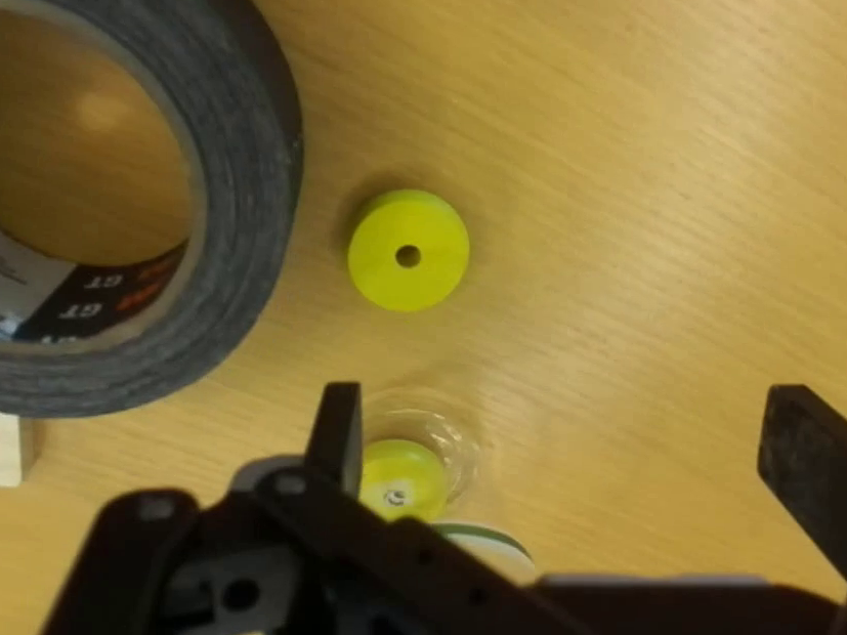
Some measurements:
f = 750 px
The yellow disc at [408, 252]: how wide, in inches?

1.4 in.

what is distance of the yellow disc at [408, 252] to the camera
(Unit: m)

0.224 m.

